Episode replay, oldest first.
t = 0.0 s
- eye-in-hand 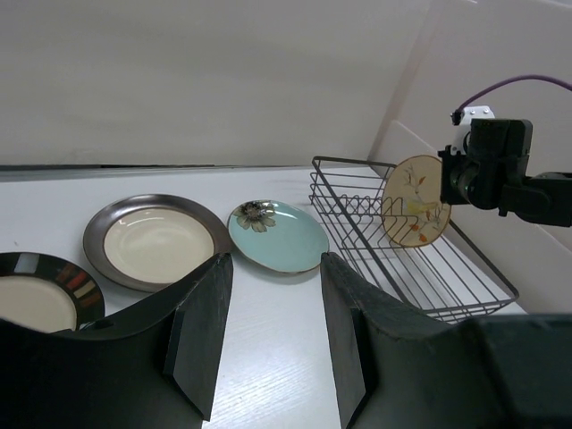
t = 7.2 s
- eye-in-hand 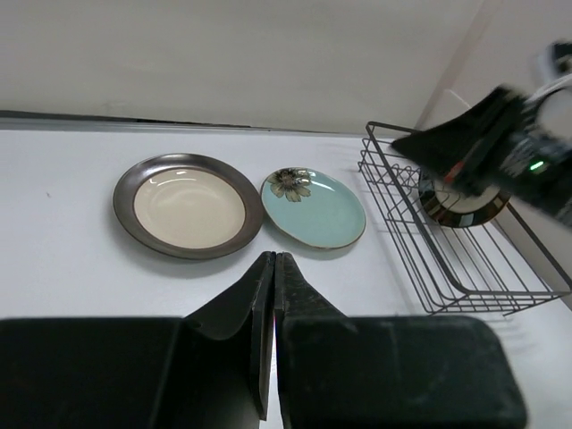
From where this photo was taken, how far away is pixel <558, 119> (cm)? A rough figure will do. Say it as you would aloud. seventy-two centimetres
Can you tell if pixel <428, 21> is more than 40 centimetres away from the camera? yes
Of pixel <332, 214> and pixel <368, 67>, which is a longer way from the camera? pixel <368, 67>
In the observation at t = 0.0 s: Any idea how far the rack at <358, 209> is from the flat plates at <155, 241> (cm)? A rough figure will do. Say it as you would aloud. forty-nine centimetres
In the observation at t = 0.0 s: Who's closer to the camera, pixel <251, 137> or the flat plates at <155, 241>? the flat plates at <155, 241>
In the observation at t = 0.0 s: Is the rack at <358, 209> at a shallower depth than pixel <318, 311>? no
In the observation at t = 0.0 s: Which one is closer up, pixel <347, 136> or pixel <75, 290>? pixel <75, 290>
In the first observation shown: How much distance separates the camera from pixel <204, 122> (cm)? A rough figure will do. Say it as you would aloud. seventy-five centimetres
